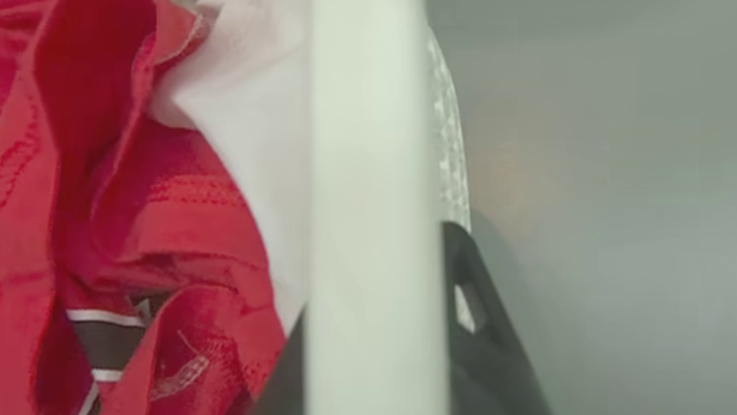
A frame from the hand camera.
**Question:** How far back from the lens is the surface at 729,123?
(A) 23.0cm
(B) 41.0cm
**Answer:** A

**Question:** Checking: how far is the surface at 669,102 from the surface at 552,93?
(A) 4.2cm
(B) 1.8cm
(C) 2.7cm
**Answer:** A

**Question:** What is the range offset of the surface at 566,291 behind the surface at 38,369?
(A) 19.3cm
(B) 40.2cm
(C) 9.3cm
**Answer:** C

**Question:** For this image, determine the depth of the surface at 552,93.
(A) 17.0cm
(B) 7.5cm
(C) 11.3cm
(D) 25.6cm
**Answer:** D

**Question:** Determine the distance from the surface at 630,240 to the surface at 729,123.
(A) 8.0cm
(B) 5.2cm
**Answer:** B

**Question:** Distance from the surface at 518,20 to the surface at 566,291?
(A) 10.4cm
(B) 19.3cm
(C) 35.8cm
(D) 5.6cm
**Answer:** A

